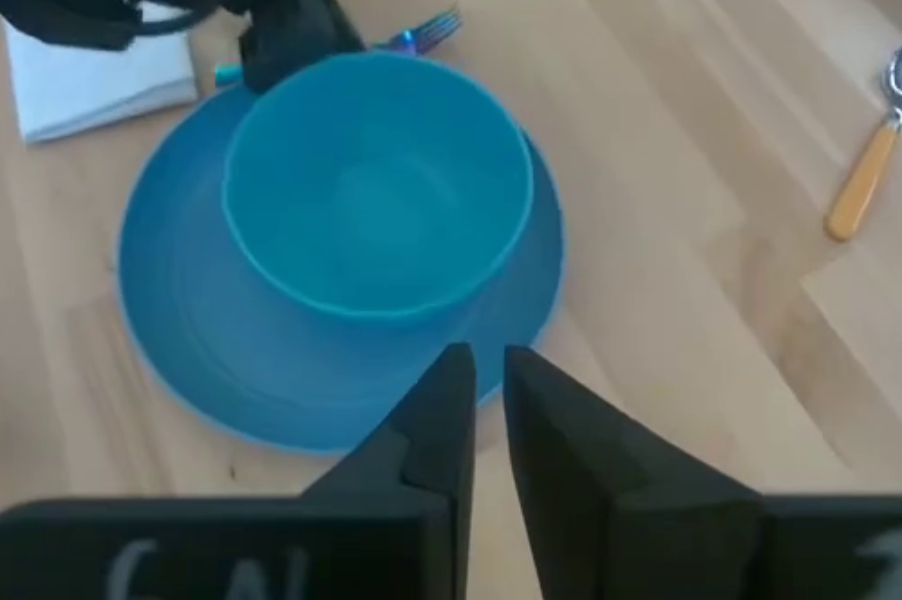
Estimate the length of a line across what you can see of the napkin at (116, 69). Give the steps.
Real size ~ 11.8 cm
Edges: (13, 83), (191, 60)
Apparent size = sqrt((191 - 13)**2 + (83 - 60)**2) = 179 px
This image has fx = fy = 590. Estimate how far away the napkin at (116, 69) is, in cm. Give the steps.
Distance = focal length * real size / apparent size = 590 * 11.8 / 179 = 38.9 cm
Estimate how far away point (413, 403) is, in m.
0.076
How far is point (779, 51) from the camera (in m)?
0.438
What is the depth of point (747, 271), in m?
0.365
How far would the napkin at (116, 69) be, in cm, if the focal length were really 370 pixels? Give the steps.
Distance = focal length * real size / apparent size = 370 * 11.8 / 179 = 24.4 cm
